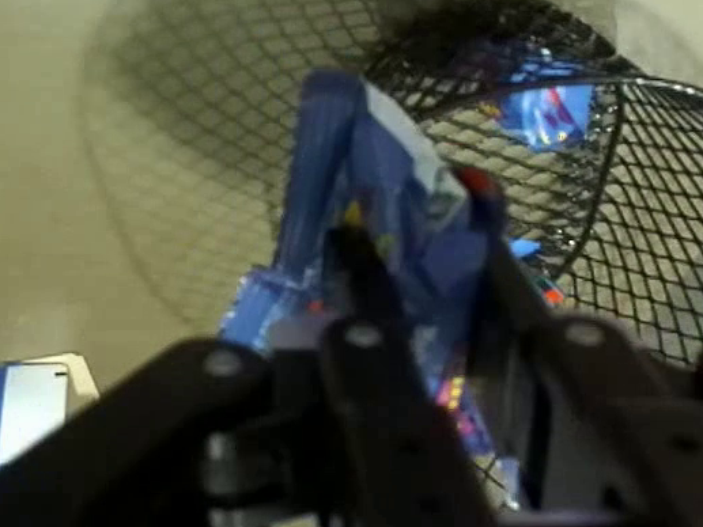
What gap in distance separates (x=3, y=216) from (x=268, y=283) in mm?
256

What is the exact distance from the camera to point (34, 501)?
0.096 m

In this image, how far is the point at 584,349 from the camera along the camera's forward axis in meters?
0.131

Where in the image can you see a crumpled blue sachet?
[374,166]

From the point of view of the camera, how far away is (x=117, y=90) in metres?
0.373

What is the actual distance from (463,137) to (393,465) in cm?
31.3

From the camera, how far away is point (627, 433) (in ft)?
0.347

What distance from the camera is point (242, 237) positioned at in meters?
0.419

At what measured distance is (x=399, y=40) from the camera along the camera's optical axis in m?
0.374

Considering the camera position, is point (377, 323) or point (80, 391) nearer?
point (377, 323)

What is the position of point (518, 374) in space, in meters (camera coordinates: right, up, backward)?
(0.023, -0.016, -0.146)

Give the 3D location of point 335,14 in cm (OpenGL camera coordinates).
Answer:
(-0.6, 9.2, -36.5)

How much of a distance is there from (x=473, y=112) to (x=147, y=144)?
12.8cm

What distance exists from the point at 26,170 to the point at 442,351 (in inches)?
10.86

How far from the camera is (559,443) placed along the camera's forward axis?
0.436 feet

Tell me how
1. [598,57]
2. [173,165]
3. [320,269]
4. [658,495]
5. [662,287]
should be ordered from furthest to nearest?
[662,287] > [173,165] > [598,57] > [320,269] > [658,495]

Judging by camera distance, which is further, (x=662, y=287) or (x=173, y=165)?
(x=662, y=287)

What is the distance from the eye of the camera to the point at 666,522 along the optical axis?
0.094 metres
